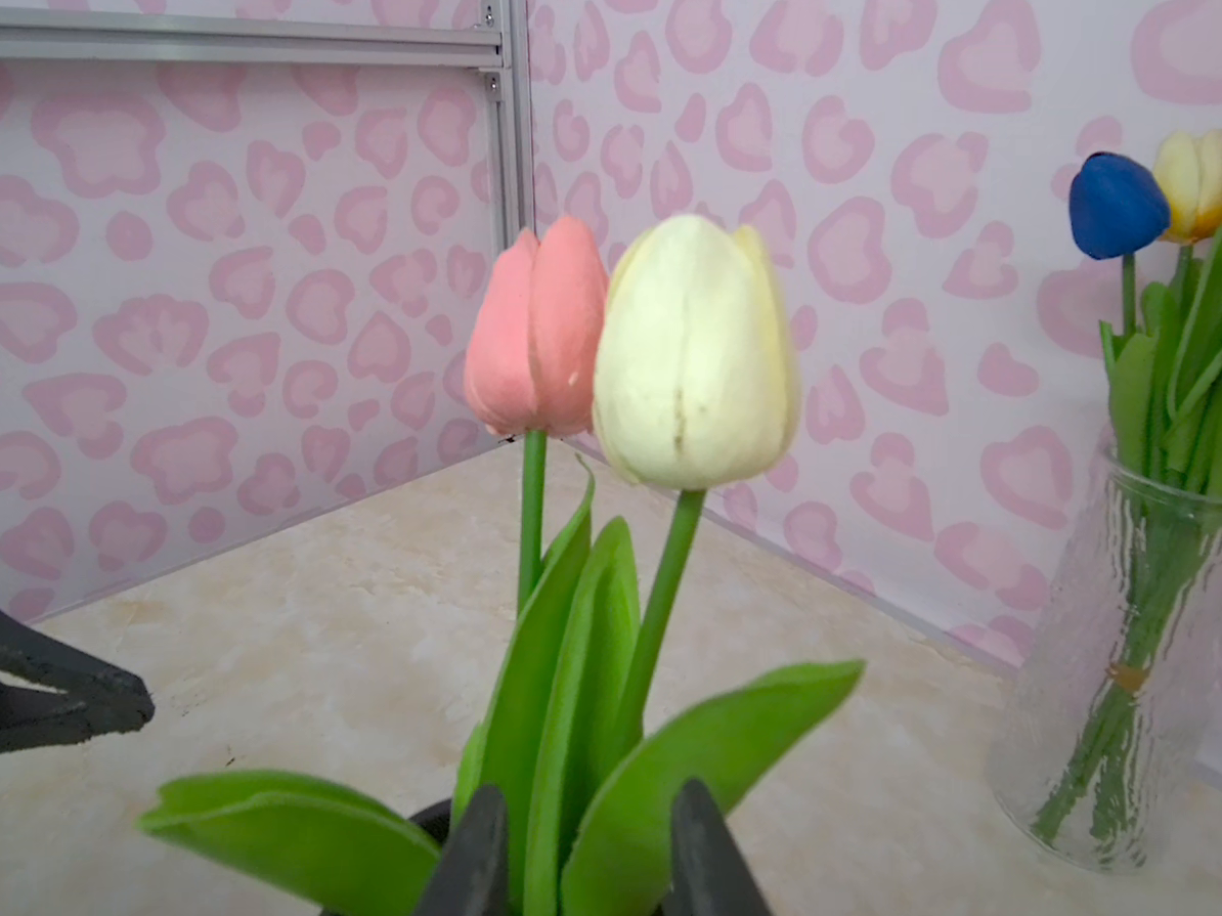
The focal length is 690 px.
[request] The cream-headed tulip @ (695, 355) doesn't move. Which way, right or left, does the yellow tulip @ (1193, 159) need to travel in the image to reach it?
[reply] Left
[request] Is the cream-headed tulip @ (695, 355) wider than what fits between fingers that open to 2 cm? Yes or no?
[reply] Yes
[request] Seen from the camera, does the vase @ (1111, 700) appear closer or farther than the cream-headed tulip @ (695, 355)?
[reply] Farther
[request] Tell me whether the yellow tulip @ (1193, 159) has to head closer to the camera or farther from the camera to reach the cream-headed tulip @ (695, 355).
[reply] Closer
